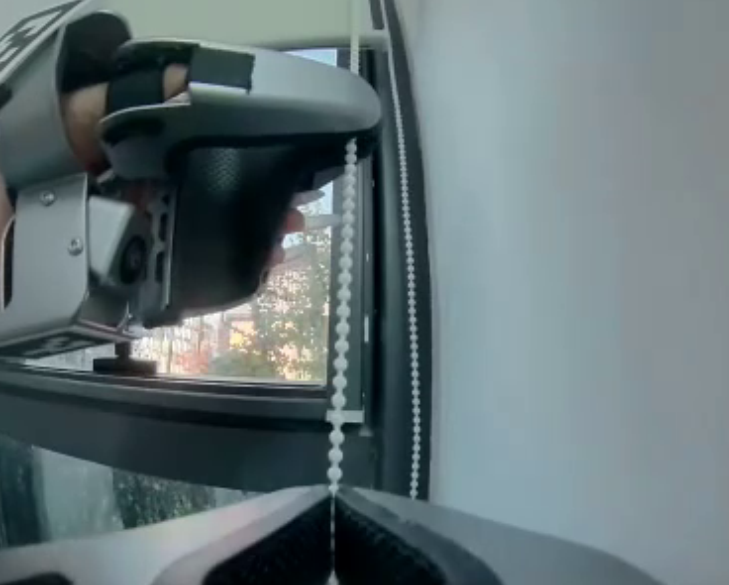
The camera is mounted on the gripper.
Operator: Compute the norm of the vector from the surface at x=80, y=451 to the surface at x=317, y=395.
A) 0.289 m B) 0.062 m C) 0.625 m D) 0.134 m
Robot: A)
Operator: Which of the surface at x=317, y=395 and the surface at x=141, y=106 is the camera farther from?
A) the surface at x=317, y=395 B) the surface at x=141, y=106
Robot: A)
Operator: Give me the range from the camera to the surface at x=262, y=254.
A) 0.274 m B) 0.132 m
Robot: B)
Operator: Depth estimate for the surface at x=80, y=451, please.
A) 0.218 m B) 0.148 m C) 0.322 m D) 0.476 m
Robot: A)
